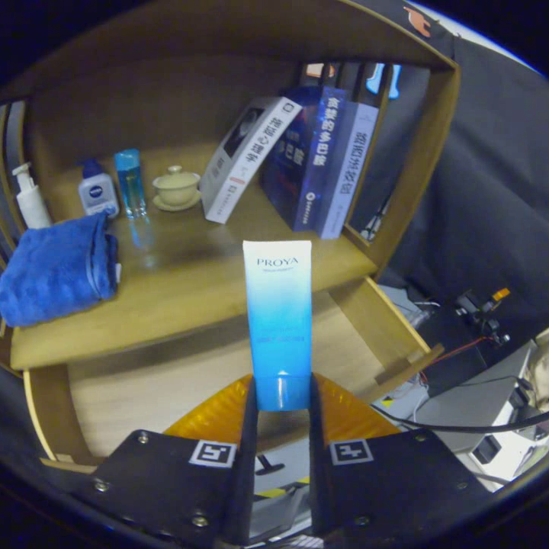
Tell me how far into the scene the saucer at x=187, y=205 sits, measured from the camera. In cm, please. 38.4 centimetres
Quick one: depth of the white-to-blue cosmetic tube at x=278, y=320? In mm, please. 137 millimetres
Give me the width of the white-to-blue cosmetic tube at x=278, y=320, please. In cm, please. 3.5 centimetres
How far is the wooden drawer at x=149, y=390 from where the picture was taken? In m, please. 0.271 metres
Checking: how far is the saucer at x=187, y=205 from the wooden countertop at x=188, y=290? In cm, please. 20.4 centimetres
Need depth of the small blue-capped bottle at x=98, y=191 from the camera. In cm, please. 29.4 centimetres
